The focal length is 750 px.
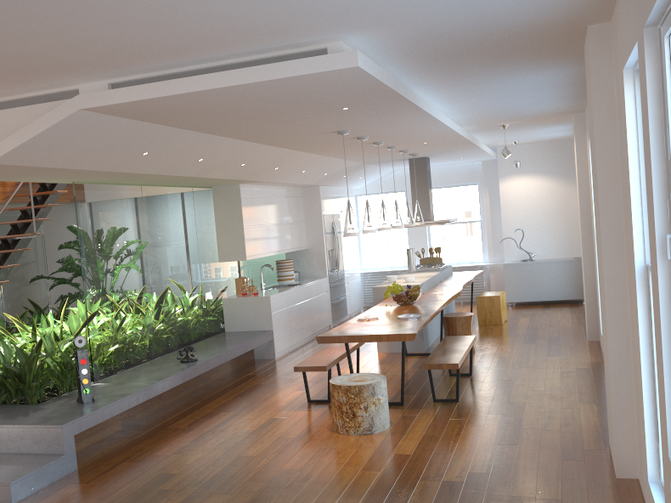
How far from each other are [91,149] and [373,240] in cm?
936

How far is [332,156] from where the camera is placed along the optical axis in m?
9.85

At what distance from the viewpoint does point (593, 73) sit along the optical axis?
14.8 ft

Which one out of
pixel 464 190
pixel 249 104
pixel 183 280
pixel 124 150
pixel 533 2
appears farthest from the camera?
pixel 464 190

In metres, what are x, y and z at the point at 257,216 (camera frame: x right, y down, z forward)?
(-1.05, -0.47, 10.09)

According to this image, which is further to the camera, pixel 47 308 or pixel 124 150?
pixel 47 308

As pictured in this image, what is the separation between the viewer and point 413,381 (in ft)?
25.1

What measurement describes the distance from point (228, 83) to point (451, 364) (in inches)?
131

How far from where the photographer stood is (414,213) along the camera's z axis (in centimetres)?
1145

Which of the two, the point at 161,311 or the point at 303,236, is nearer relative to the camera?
the point at 161,311

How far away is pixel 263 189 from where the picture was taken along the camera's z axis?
1037 cm

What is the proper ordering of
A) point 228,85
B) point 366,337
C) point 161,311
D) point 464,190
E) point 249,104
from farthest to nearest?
point 464,190, point 161,311, point 366,337, point 249,104, point 228,85

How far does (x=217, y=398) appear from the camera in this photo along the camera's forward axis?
24.8 ft

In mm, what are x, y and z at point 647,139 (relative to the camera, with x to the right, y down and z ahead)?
(1235, -442, 3052)

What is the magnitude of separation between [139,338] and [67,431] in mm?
2347

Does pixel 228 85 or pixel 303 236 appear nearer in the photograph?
pixel 228 85

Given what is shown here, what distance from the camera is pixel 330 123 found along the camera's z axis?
6.47 m

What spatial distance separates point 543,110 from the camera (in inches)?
334

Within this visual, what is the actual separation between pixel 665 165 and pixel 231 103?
113 inches

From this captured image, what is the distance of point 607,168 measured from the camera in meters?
4.52

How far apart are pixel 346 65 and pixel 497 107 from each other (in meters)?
4.03

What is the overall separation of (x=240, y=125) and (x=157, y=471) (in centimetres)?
274

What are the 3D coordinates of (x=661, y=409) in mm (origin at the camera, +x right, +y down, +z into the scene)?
(1353, 656, 3184)
